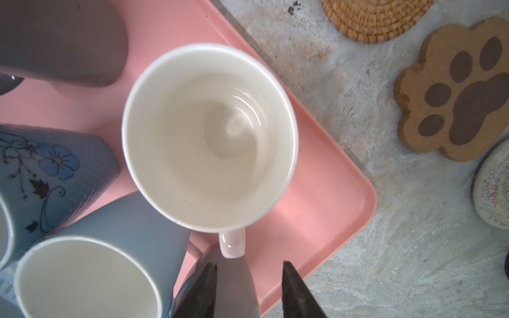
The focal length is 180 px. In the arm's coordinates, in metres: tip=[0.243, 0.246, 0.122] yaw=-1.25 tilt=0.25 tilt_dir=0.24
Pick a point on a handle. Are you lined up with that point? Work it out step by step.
Handle: pixel (232, 244)
Where the gripper would land: (247, 244)
Error right in the image ≈ -0.009 m
Error up in the image ≈ 0.001 m
Image right, in the arm's axes = (cos(yaw), sin(yaw)) = (cos(-1.25), sin(-1.25)) = (0.315, -0.949)
Image up, in the arm's axes = (-sin(yaw), cos(yaw)) = (0.949, 0.315)
Move = error right * image right + error up * image up = -0.009 * (0.315, -0.949) + 0.001 * (0.949, 0.315) = (-0.002, 0.009) m
Goal = tip + move = (0.243, 0.246) + (-0.002, 0.009) = (0.241, 0.255) m
Length of the move = sqrt((-0.002)^2 + 0.009^2) = 0.009 m
Lined up (within 0.02 m)? 0.009 < 0.02, so yes
